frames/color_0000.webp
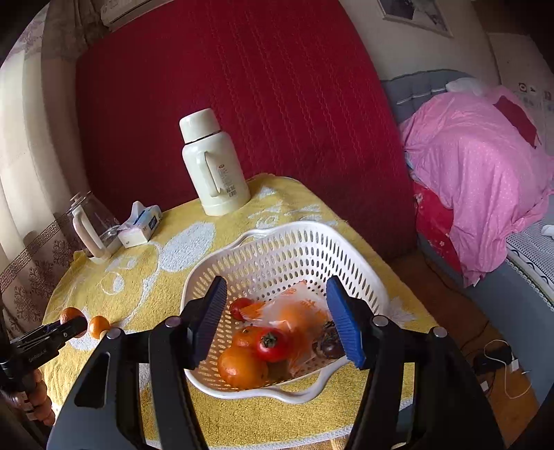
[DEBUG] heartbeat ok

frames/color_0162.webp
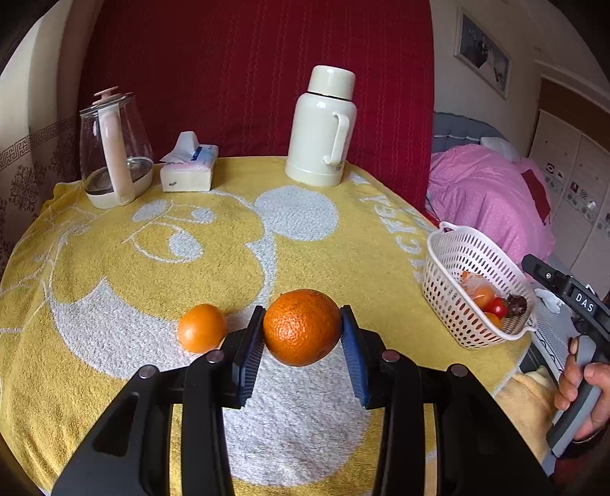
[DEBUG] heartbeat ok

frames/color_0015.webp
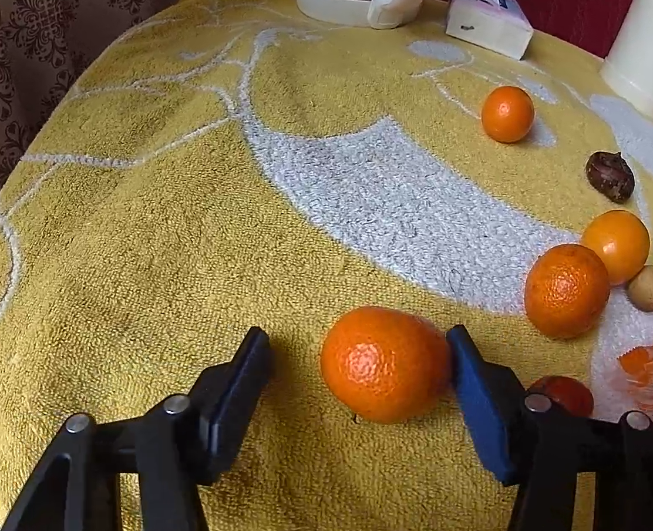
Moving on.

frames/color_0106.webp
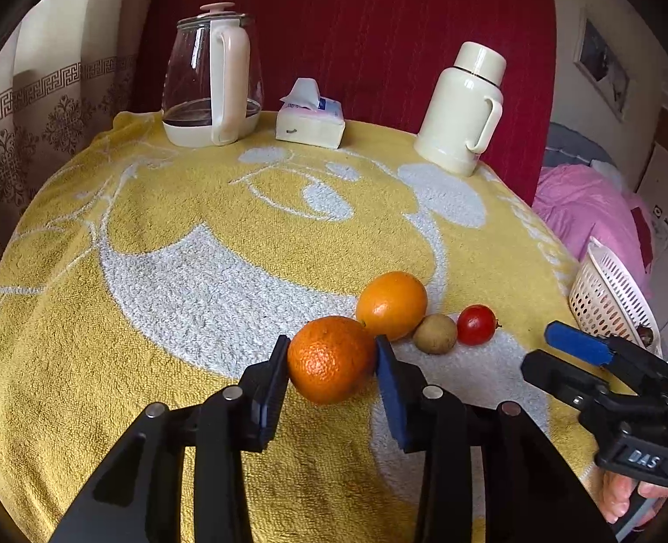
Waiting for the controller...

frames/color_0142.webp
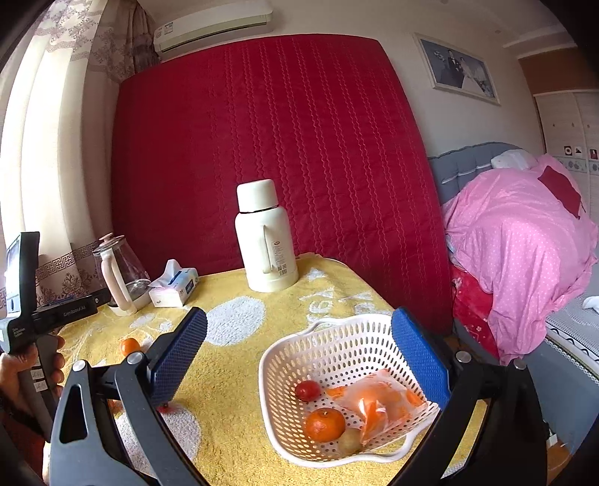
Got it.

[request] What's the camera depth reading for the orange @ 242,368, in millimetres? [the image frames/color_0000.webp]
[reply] Around 133 millimetres
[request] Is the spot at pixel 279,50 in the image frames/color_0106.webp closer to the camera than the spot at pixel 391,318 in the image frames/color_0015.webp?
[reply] No
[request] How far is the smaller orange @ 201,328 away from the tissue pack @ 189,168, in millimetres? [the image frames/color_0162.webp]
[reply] Around 292 millimetres
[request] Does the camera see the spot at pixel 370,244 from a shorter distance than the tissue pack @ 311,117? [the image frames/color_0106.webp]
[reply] Yes
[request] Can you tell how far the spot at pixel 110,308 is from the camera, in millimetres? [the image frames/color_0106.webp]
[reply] Around 124 millimetres
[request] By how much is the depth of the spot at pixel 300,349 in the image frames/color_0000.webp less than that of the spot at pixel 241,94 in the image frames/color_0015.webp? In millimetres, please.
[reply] 53 millimetres
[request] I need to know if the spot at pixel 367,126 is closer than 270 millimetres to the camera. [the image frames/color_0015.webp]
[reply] Yes
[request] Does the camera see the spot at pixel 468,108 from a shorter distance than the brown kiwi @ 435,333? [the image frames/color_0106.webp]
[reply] No
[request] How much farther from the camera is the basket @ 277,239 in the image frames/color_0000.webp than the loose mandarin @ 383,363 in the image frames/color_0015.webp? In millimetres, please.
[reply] 148 millimetres
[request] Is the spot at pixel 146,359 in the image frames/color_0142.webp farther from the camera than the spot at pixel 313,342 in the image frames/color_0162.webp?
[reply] No
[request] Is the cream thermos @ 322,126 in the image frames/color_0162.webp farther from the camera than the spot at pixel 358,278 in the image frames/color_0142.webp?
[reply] No
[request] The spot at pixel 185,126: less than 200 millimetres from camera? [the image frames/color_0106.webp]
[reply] No
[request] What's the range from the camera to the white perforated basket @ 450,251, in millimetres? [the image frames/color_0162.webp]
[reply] Around 288 millimetres
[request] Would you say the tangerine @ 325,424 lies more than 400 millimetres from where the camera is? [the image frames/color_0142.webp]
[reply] No
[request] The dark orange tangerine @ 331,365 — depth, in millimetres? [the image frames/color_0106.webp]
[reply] Around 95 millimetres
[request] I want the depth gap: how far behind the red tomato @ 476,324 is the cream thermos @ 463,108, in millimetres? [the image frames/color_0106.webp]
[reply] Around 181 millimetres
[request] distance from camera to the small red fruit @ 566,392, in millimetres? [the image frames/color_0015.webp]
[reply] Around 99 millimetres
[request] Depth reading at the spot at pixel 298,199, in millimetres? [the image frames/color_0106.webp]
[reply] Around 240 millimetres
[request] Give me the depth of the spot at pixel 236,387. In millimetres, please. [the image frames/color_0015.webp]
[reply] Around 90 millimetres
